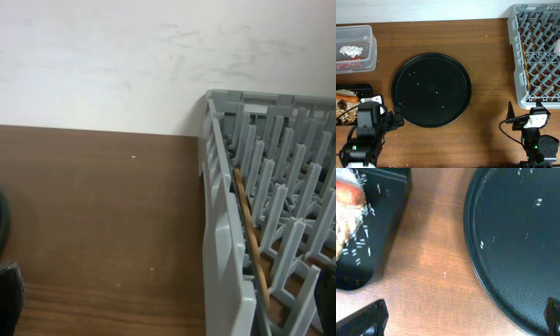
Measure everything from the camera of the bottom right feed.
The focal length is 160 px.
Tell me the gap between the fingertips and the carrot @ (x=337, y=188). I need it in m. Roughly is fine. Tell me briefly. approx 0.23 metres
